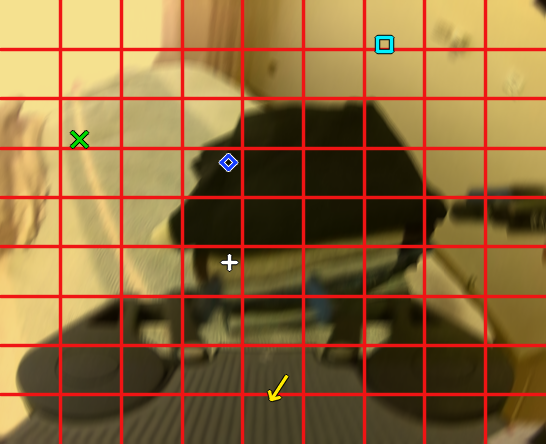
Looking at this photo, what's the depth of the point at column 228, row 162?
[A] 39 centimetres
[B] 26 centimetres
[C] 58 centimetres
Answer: B
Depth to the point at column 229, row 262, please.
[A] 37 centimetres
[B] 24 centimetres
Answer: B
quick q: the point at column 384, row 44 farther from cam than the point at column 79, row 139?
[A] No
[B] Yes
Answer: B
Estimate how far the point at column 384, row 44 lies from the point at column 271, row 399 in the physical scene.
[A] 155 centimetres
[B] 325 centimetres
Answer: A
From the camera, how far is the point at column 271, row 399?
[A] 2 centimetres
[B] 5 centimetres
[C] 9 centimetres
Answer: B
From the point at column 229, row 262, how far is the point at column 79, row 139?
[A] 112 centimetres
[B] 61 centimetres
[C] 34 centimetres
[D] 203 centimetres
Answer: B
